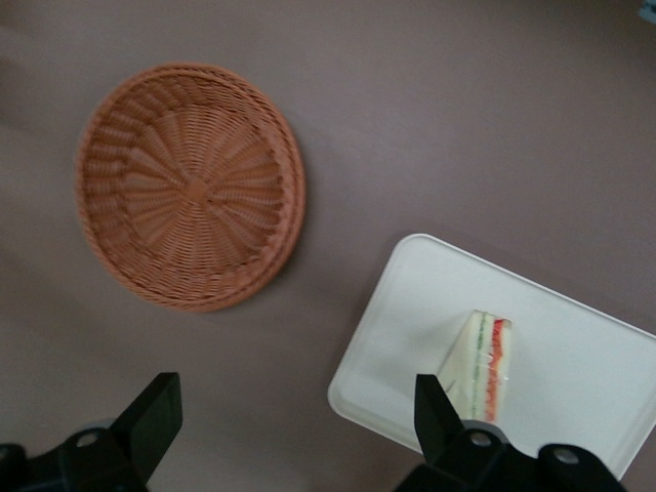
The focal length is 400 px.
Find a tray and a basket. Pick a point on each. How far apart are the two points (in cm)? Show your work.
Tray: at (581, 384), depth ≈ 49.3 cm
Basket: at (190, 187), depth ≈ 51.2 cm
Offset in the image plane ≈ 55.4 cm
Depth offset = 51.2 − 49.3 = 1.9 cm
Distance = √(offset in the image plane² + depth offset²) = √(55.4² + 1.9²) = 55.4 cm
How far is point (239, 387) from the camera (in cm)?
55.0
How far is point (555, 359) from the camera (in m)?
0.49
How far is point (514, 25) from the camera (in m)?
0.45
